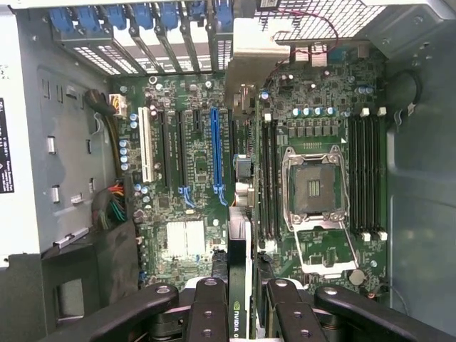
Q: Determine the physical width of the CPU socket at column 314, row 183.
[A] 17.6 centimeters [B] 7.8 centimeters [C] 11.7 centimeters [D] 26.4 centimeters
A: B
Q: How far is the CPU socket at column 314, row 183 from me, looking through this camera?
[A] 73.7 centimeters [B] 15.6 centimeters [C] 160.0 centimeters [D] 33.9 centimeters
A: D
